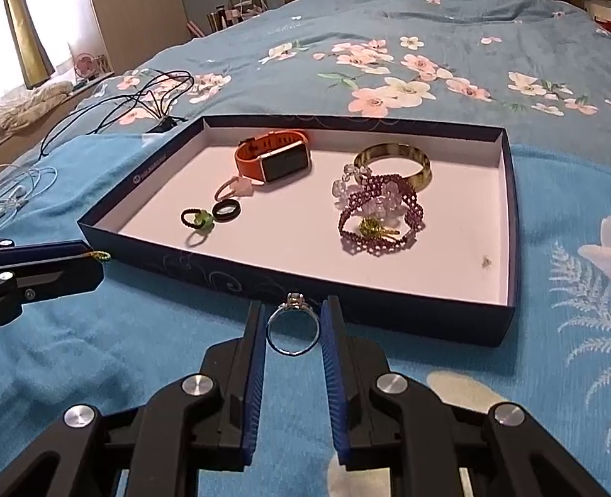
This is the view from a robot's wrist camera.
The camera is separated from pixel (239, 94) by 633 mm.
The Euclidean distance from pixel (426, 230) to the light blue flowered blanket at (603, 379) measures 149 mm.
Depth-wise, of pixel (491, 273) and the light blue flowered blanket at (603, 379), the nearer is the light blue flowered blanket at (603, 379).
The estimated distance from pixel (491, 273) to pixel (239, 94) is 557 mm.
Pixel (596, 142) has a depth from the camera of 438 mm.
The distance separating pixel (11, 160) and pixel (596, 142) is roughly 2427 mm.
